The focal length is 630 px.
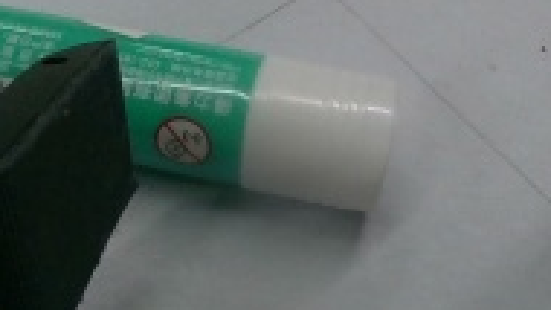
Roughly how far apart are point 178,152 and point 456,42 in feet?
0.238

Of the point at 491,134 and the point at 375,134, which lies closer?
the point at 375,134

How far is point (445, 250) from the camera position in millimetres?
123

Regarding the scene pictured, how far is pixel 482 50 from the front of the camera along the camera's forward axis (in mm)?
145

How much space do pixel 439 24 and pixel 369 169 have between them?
0.053 metres

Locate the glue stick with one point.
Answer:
(131, 99)

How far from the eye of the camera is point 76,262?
0.087 meters

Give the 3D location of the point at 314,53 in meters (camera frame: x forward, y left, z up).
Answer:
(0.144, -0.009, 0.023)

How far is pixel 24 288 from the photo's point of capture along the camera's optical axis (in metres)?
0.076

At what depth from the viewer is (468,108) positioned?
138 millimetres

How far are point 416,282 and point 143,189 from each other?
57mm

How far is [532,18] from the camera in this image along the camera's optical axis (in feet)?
0.491

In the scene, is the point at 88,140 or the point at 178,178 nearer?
the point at 88,140

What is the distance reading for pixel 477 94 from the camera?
140 mm

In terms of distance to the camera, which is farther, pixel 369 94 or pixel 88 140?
pixel 369 94

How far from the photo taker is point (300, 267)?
122 mm

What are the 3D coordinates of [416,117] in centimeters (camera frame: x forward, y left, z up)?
(13.7, -3.1, 0.8)
